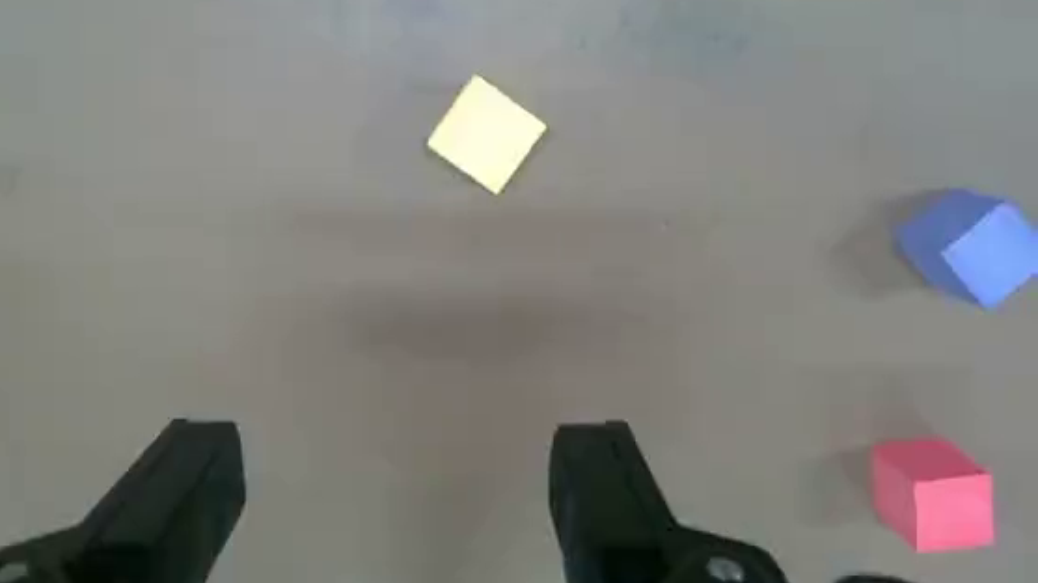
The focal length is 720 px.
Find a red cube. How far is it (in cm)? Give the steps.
Position in the image: (930, 492)
Endpoints: (929, 438), (933, 551)
Apparent size = √((933 - 929)² + (551 - 438)²) = 113 px
True size ≈ 9.1 cm
Distance from the camera = focal length × true size / apparent size = 720 × 9.1 / 113 = 58.0 cm
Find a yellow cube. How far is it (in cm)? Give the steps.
Position in the image: (489, 135)
Endpoints: (449, 109), (524, 163)
Apparent size = √((524 - 449)² + (163 - 109)²) = 92 px
True size ≈ 6.5 cm
Distance from the camera = focal length × true size / apparent size = 720 × 6.5 / 92 = 50.9 cm
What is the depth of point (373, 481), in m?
0.619
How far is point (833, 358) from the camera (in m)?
0.599
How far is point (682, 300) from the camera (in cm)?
58.9
